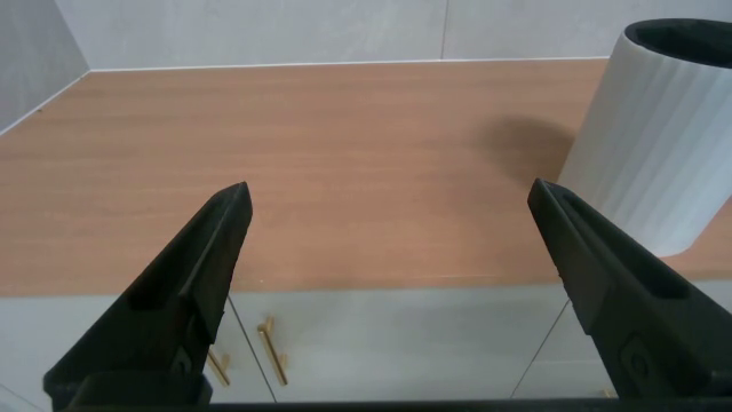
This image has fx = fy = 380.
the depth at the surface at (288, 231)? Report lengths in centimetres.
approximately 41.5 cm

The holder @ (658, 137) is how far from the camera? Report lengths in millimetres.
approximately 322 mm

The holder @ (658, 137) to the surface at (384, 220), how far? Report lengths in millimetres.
approximately 270 mm

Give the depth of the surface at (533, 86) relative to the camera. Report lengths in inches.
approximately 28.4 in

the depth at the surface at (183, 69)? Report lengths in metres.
approximately 0.797 m

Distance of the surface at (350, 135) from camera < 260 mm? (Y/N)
N

